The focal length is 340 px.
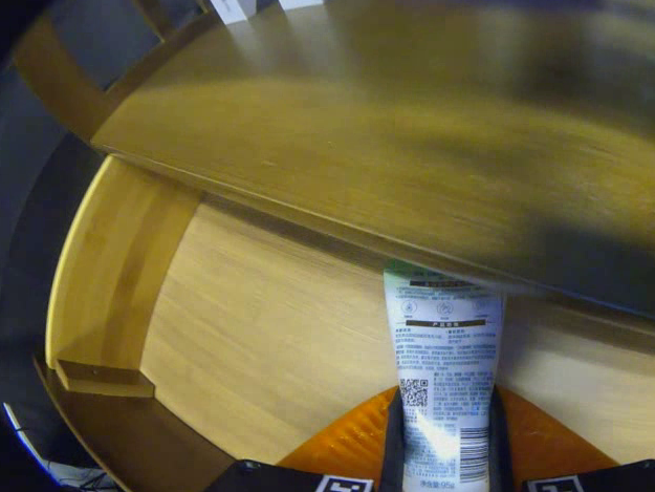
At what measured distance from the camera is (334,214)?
0.273 feet

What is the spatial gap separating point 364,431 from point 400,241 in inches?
3.04

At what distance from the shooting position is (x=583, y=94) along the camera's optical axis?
0.069 m

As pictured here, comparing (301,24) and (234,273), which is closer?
(301,24)

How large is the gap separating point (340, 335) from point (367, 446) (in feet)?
0.354

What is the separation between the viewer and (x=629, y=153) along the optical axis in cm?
5.7

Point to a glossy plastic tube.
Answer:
(444,368)

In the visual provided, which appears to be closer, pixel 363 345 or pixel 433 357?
pixel 433 357

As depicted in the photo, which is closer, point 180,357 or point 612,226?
point 612,226

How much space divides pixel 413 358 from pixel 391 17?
0.538 feet

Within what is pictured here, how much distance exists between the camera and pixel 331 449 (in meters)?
0.088

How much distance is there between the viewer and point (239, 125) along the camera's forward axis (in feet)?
0.388

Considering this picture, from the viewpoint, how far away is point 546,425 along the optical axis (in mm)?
81

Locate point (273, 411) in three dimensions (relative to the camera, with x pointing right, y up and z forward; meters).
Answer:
(-0.044, -0.116, 0.195)

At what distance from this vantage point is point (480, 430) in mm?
101

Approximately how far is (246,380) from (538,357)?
0.181m

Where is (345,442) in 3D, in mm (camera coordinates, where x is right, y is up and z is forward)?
(0, -69, 92)

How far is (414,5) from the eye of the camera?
0.122 meters
